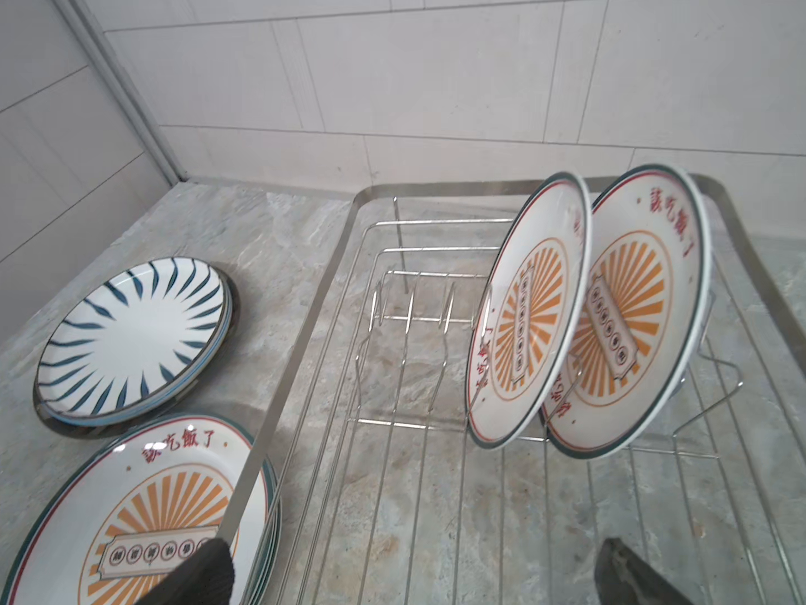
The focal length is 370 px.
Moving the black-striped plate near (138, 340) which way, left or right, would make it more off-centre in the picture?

Left.

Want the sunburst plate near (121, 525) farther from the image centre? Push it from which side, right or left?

Right.

